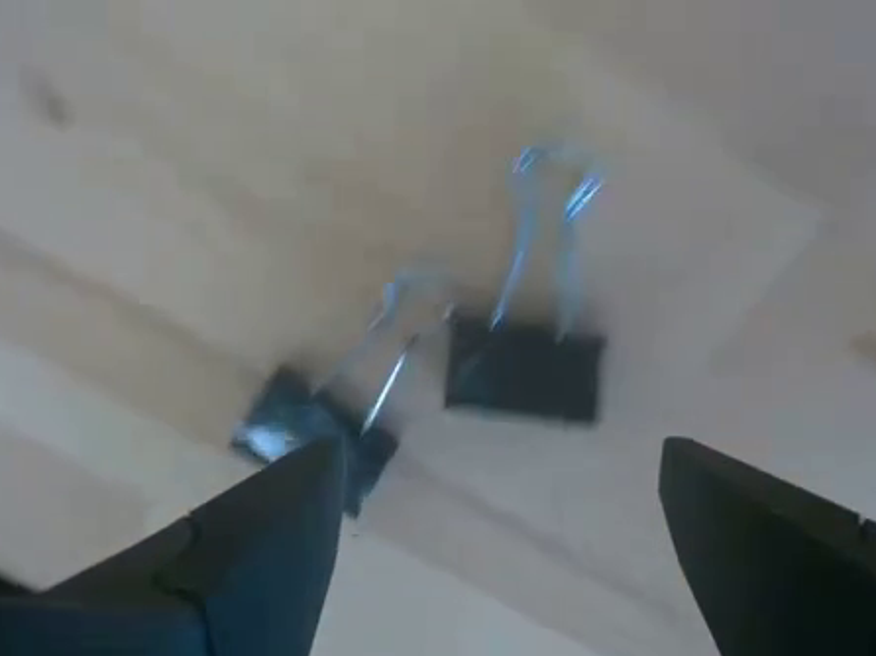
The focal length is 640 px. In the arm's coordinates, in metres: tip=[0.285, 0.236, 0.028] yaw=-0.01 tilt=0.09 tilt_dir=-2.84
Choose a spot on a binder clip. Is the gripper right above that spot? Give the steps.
Binder clip: at (525, 364)
Going straight down, the gripper lands at: (518, 383)
Error right in the image: about 0.002 m
Error up in the image: about 0.004 m
Image right, in the arm's axes = (cos(yaw), sin(yaw)) = (cos(-0.01), sin(-0.01)) = (1.000, -0.010)
Image up, in the arm's axes = (-sin(yaw), cos(yaw)) = (0.010, 1.000)
Move = error right * image right + error up * image up = 0.002 * (1.000, -0.010) + 0.004 * (0.010, 1.000) = (0.002, 0.004) m
Goal = tip + move = (0.285, 0.236) + (0.002, 0.004) = (0.287, 0.240) m
Distance to move = sqrt(0.002^2 + 0.004^2) = 0.004 m
Lined up (within 0.02 m)? 0.004 < 0.02, so yes
